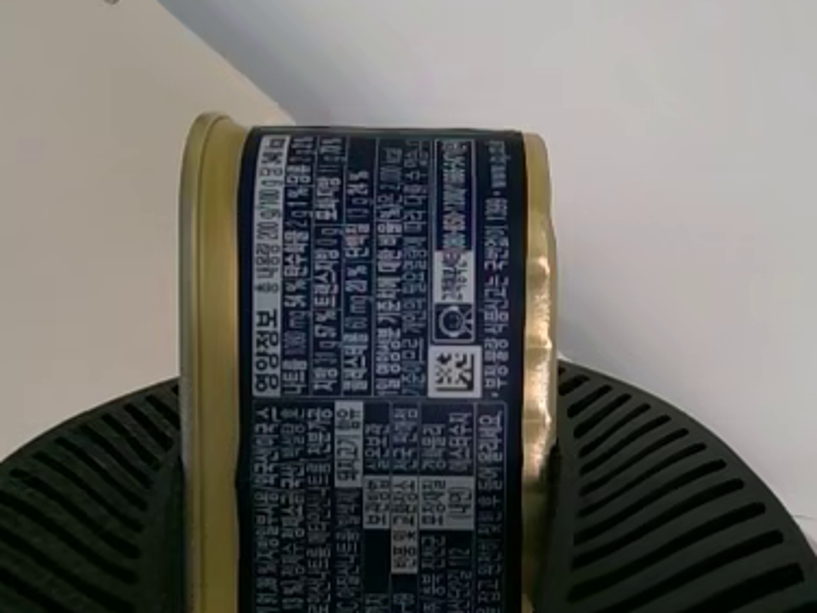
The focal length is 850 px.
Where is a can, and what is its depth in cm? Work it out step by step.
Position in the image: (370, 270)
Opposite edges: (183, 444), (552, 444)
Size in the image = 552 - 183 = 369 px
Real size: about 4.6 cm
Depth = focal length * real size / size in the image = 850 * 4.6 / 369 = 10.6 cm
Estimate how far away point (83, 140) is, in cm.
49.4
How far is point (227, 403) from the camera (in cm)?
10.4
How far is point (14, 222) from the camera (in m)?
0.454
